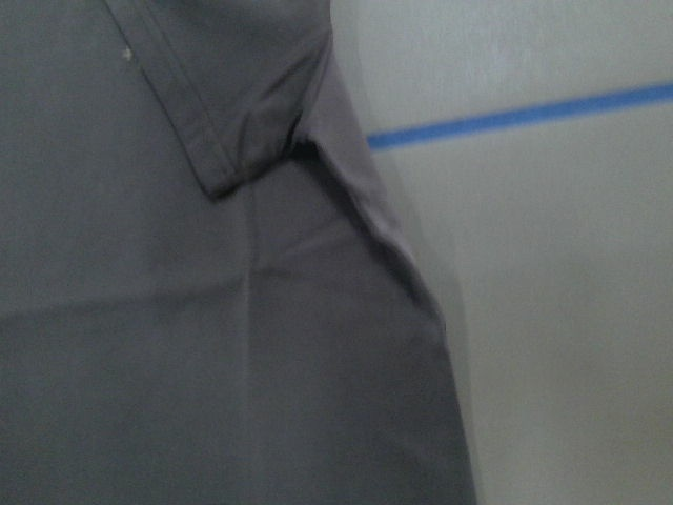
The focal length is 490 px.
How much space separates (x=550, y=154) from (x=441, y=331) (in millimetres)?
109

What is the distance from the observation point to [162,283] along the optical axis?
28.1cm

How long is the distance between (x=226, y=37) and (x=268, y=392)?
208 mm

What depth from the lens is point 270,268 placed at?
0.886ft

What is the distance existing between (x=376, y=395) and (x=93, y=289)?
0.178m

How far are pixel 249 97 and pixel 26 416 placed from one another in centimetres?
23.0

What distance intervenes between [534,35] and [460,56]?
0.132 feet

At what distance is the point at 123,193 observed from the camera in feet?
0.961

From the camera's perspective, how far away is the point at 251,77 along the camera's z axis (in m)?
0.283

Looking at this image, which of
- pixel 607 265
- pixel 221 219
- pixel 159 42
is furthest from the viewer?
pixel 159 42

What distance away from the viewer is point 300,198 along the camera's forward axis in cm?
27.1

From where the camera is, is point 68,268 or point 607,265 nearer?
point 607,265

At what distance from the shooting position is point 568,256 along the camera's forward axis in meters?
0.247

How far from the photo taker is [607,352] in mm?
239

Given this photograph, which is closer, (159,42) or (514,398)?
(514,398)

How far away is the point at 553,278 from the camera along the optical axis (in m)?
0.247

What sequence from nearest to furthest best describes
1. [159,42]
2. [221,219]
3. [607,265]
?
[607,265], [221,219], [159,42]

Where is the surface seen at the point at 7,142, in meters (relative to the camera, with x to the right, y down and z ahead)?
(-0.213, -0.070, 0.313)

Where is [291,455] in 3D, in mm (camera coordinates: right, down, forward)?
(-24, 109, 259)

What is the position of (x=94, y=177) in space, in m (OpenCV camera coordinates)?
(-0.149, -0.045, 0.298)

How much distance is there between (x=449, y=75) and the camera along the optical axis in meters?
0.267

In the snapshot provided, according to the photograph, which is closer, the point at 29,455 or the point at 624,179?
the point at 624,179

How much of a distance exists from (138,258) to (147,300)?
26 mm
